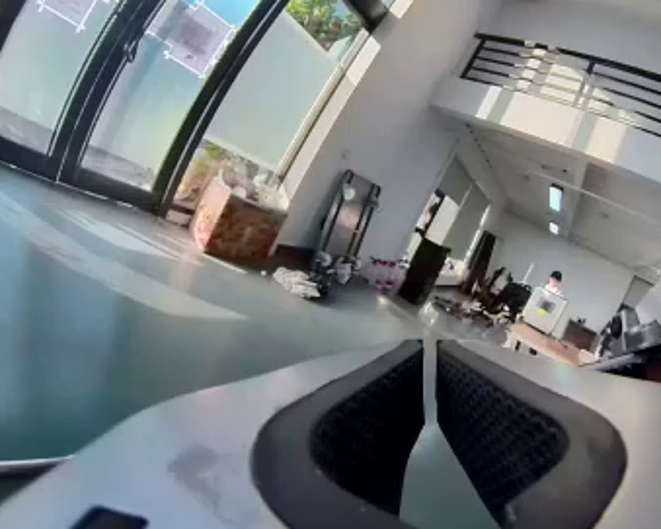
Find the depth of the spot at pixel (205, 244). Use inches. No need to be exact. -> 90
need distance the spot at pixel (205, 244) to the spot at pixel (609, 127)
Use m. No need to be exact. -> 3.71
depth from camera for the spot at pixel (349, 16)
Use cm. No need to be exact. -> 227
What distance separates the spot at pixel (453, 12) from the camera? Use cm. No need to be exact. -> 244
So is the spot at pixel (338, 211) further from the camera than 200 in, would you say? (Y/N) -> N
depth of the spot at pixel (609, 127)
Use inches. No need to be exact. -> 68
